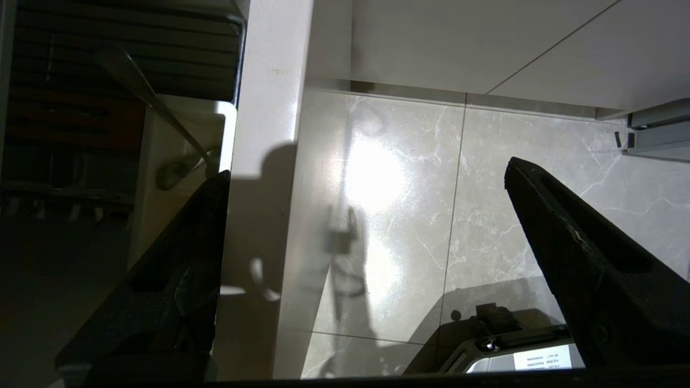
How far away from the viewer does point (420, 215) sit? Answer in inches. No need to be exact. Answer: Depth: 35 in.
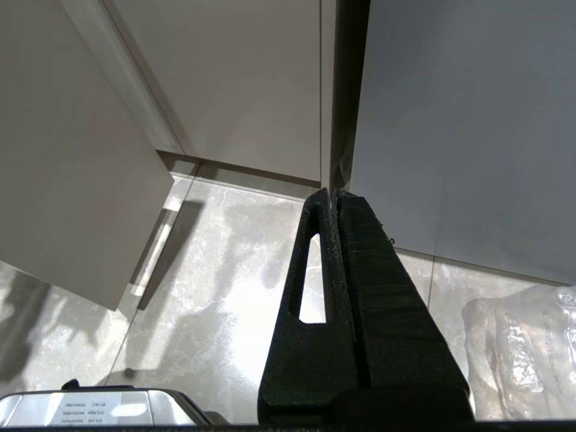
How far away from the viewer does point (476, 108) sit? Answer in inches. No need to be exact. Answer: Depth: 16 in.
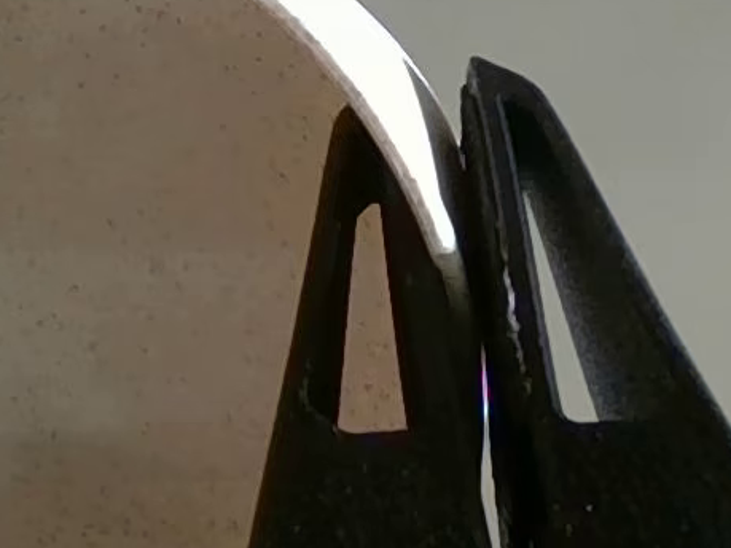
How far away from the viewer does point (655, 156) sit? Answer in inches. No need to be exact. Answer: Depth: 10 in.
